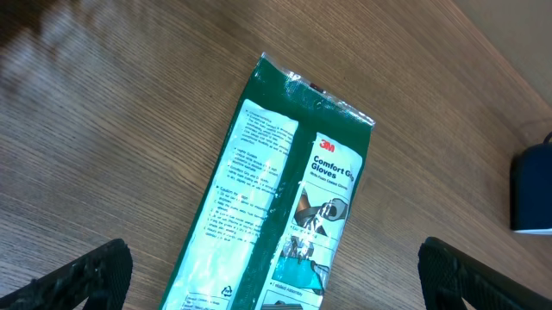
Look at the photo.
offset to the packet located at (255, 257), gripper frame: 1.6 cm left / 9.8 cm down / 9.2 cm forward
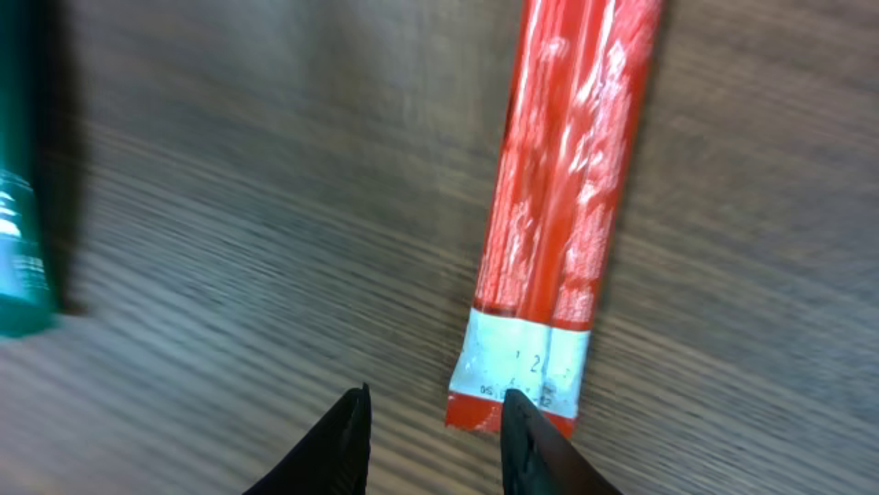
offset to the long red foil stick packet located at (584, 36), gripper frame: 3.2 cm right / 7.3 cm up / 3.5 cm forward
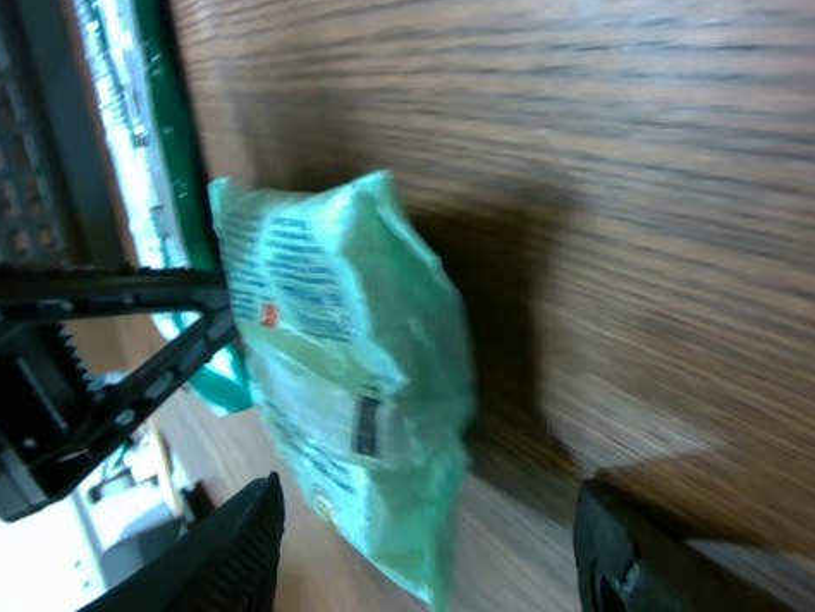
offset to the pale green packet, gripper frame: 1.4 cm left / 2.9 cm up / 1.5 cm forward
